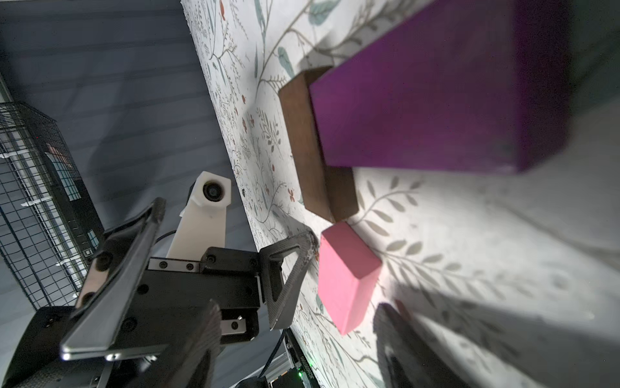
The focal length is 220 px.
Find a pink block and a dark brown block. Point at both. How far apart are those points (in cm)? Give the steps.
Pink block: pixel (349, 265), depth: about 9.4 cm
Dark brown block: pixel (328, 185), depth: about 9.2 cm
Offset across the image: about 3.4 cm
Depth offset = 9.4 - 9.2 = 0.2 cm
Straight-line distance = sqrt(offset across the image^2 + depth offset^2) = sqrt(3.4^2 + 0.2^2) = 3.4 cm
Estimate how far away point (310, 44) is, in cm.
9.5
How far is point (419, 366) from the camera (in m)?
0.062
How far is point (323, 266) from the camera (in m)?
0.115
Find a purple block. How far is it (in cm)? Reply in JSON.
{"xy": [450, 96], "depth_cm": 3.8}
